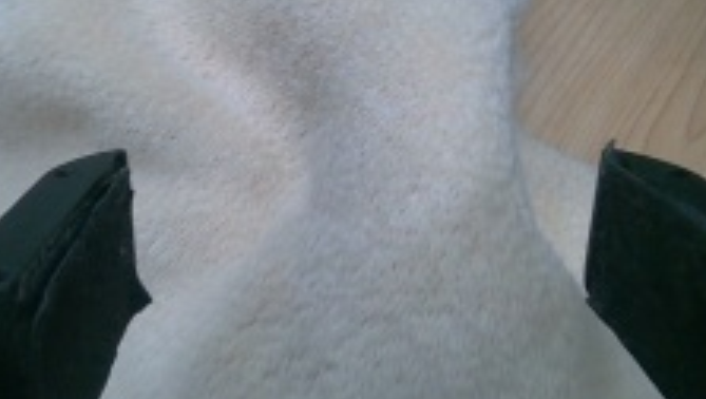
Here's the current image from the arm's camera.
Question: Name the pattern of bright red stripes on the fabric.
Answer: No stripes; it's plain off-white.

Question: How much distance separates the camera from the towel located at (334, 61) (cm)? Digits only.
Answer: 14.6

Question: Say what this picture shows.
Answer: A close-up of a soft, off-white cloth lying in folds on a wood-grain surface, between two dark gripper fingers.

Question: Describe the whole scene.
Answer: A fuzzy, cream-white cloth fills most of the view, with soft folds and shadows across it. A light wood-grain surface shows at the upper right. Two dark gripper fingers reach in from the left and right edges, with a gap between them.

